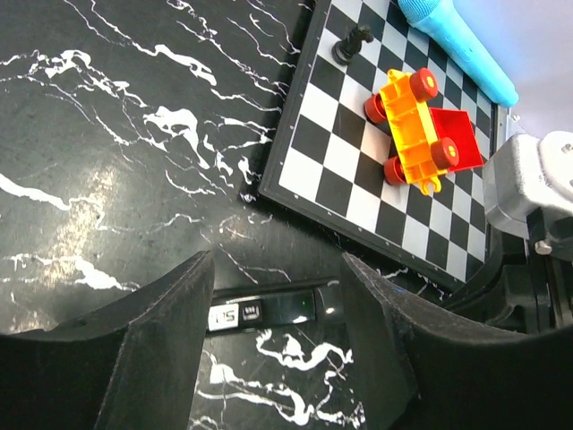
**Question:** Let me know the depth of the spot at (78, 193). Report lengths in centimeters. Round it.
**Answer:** 22

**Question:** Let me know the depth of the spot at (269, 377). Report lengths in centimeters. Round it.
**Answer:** 27

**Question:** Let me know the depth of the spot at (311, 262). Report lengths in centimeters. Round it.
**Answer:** 31

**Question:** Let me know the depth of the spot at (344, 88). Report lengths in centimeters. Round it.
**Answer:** 34

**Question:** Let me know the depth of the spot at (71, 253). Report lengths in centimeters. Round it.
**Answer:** 22

